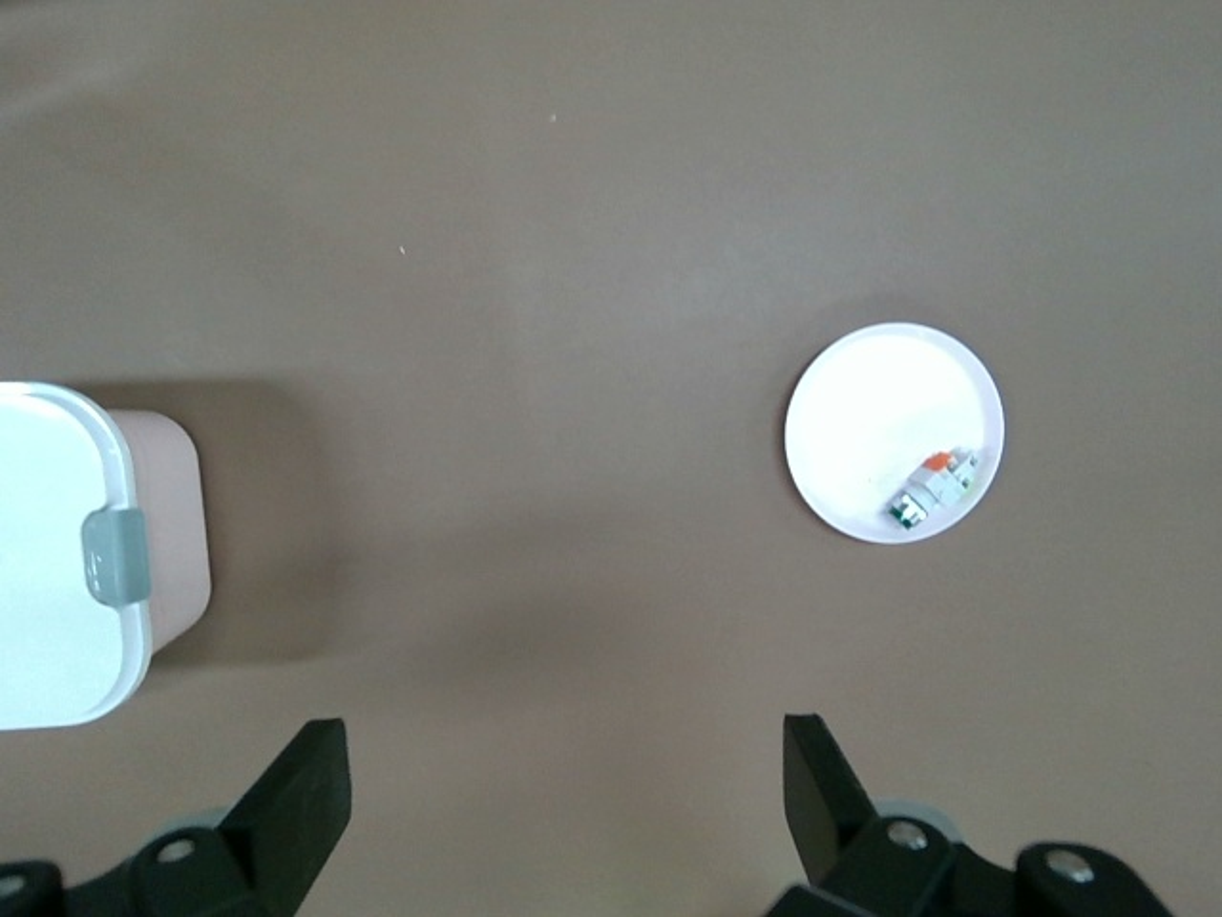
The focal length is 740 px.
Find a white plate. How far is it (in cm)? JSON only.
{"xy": [898, 392], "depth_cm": 62.8}
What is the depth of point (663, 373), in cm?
63.3
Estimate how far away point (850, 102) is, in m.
0.608
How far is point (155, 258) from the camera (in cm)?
62.8
